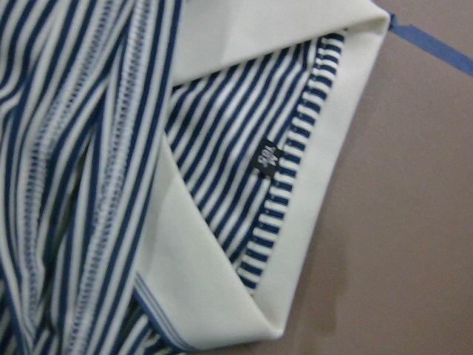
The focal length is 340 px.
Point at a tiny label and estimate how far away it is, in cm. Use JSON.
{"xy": [264, 159], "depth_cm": 15.7}
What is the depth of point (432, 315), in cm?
18.0
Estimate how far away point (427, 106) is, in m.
0.19
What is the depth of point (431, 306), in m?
0.18
